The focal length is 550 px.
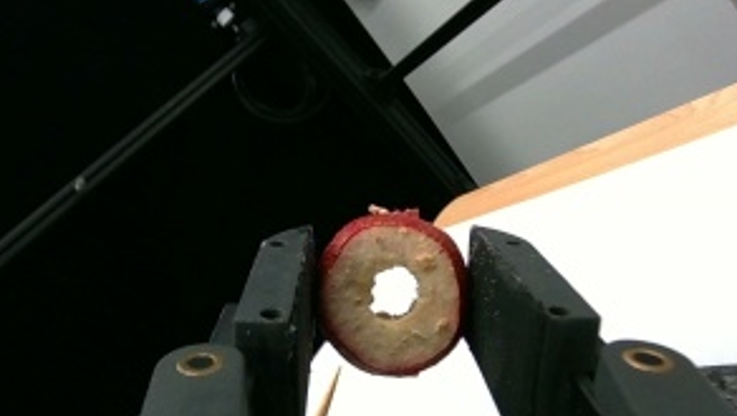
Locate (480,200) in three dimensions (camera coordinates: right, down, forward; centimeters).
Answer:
(11.6, -0.7, 57.8)

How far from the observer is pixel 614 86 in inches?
59.81

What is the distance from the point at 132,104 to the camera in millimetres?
1265

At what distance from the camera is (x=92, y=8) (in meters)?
1.259

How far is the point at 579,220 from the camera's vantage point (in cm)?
37.7

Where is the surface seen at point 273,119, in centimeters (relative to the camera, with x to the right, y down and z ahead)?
(-25.5, -23.5, 147.7)

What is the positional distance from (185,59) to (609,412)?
145.3 cm

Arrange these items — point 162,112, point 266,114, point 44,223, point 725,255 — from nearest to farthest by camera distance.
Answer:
1. point 725,255
2. point 44,223
3. point 162,112
4. point 266,114

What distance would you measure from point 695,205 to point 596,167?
142mm

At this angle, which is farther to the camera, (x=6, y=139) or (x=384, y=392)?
(x=6, y=139)

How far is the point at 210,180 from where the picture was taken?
1.349 m

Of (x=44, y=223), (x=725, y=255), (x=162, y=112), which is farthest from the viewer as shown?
(x=162, y=112)

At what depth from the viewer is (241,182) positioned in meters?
1.395

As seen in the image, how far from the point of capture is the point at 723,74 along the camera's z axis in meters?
1.359

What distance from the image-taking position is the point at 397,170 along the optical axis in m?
1.621

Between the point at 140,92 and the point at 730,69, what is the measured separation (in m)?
1.396

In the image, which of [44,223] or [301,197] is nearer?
[44,223]

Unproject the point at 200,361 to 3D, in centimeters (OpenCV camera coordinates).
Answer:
(-2.1, 2.0, 6.8)

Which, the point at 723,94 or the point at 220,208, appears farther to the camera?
the point at 220,208

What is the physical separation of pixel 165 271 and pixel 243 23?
0.702 meters

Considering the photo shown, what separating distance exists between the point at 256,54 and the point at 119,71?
0.366 meters

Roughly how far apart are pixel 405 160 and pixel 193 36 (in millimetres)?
644

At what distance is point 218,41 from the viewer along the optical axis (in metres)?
1.438
